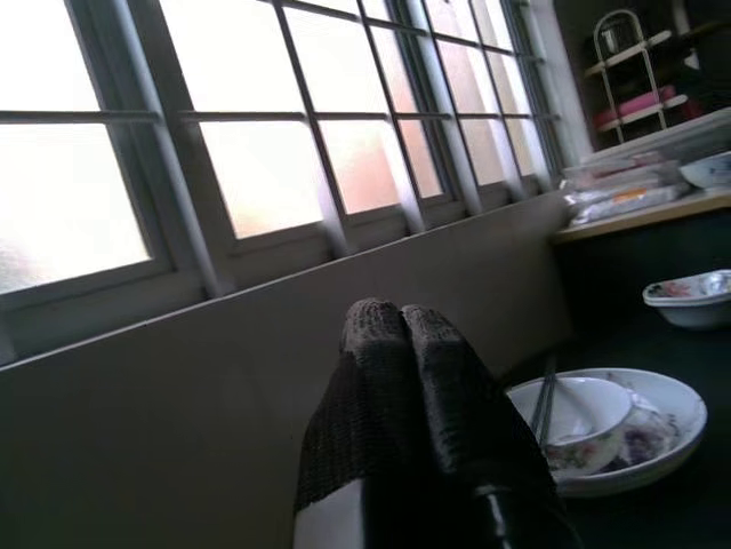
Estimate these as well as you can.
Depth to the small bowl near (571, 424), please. The camera is 16.6 in from the small bowl near (571, 424).
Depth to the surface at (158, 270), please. The camera is 17.1 in from the surface at (158, 270).
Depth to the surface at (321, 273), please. The camera is 18.9 in from the surface at (321, 273).
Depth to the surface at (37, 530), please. The camera is 11.2 in from the surface at (37, 530).
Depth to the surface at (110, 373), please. The camera is 12.9 in from the surface at (110, 373).
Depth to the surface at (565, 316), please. The camera is 35.4 in from the surface at (565, 316).
